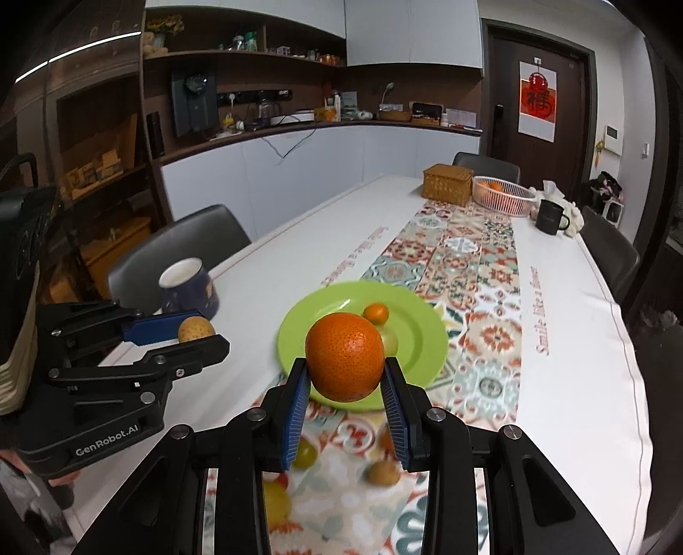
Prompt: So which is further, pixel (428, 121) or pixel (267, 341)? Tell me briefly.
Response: Probably pixel (428, 121).

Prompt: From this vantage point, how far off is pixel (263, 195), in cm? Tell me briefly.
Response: 118.7cm or so.

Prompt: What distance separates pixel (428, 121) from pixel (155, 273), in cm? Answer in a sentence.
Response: They're about 194.7cm apart.

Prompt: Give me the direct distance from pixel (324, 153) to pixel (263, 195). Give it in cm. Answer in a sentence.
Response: That's roughly 54.3cm.

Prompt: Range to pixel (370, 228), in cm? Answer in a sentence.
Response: The camera is 63.6cm from pixel (370, 228).

